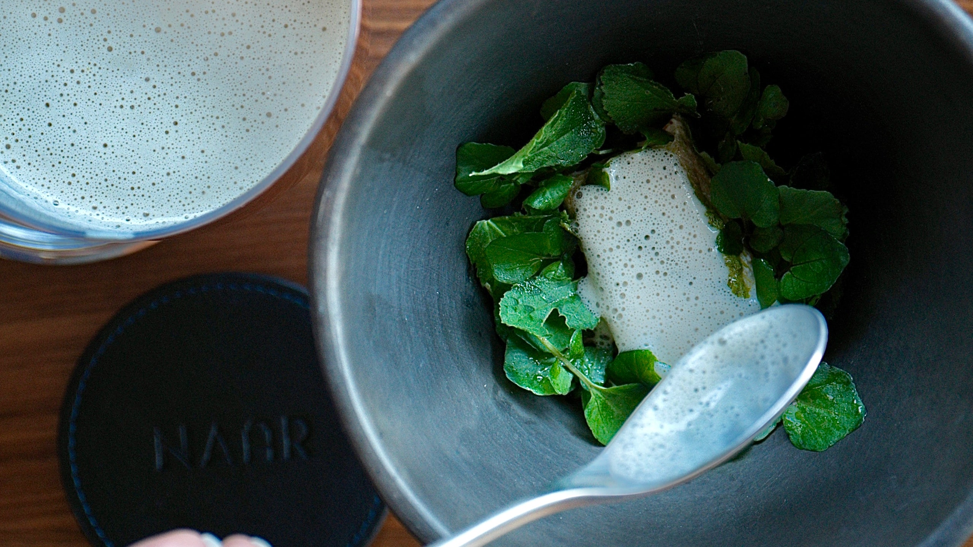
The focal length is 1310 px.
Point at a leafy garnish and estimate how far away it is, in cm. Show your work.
Location: (558, 138)
Edge pixels: (474, 175), (596, 114)
Span in the image = sqrt((596 - 474)^2 + (175 - 114)^2) = 136 px
True span: about 3.8 cm
Depth = focal length * true span / span in the image = 1310 * 3.8 / 136 = 36.6 cm
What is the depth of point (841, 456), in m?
0.35
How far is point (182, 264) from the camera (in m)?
0.41
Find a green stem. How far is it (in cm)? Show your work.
Location: (569, 365)
Edge pixels: (538, 336), (600, 389)
Span in the image = sqrt((600 - 538)^2 + (389 - 336)^2) = 82 px
True span: about 2.3 cm
Depth = focal length * true span / span in the image = 1310 * 2.3 / 82 = 36.7 cm
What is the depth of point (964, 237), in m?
0.33
